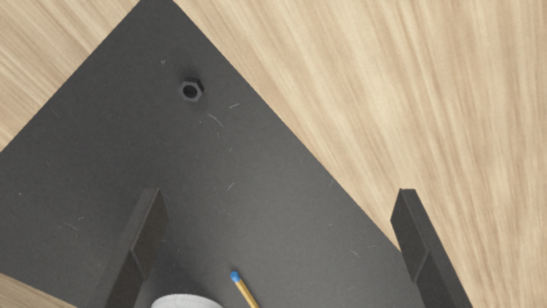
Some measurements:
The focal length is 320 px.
Prompt: What's the range from the camera to the pencil at 244,289? In centimetres, please. Format: JSON
Response: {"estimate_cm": 33.4}

Prompt: What's the range from the camera to the nut at 188,94? In centimetres, please. Format: JSON
Response: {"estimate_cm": 20.2}

Prompt: What's the range from the camera to point 180,179? In centimetres, please. Format: JSON
Response: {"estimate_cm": 25.1}

Prompt: What's the range from the camera to point 119,9? In centimetres, please. Format: JSON
Response: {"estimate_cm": 17.6}

Prompt: What's the range from the camera to point 20,120? In centimetres, please. Format: JSON
Response: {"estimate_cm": 22.2}

